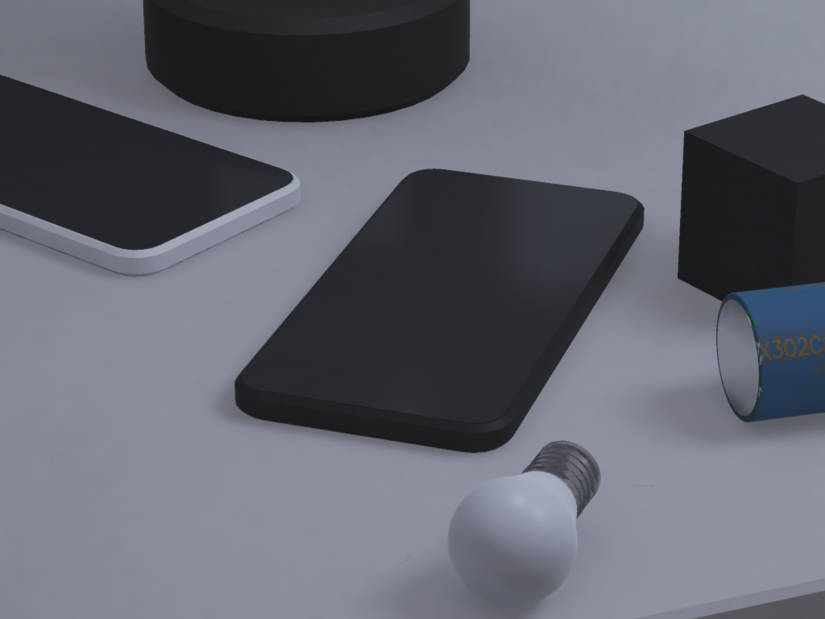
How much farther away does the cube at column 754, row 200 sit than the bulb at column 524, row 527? around 13.6 centimetres
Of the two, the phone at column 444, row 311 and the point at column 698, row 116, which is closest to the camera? the phone at column 444, row 311
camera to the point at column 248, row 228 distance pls around 82.7 centimetres
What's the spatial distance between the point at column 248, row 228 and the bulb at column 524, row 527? around 22.3 centimetres
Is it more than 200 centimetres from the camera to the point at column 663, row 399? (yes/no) no
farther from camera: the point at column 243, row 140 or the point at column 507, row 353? the point at column 243, row 140
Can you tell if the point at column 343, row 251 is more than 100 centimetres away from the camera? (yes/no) no
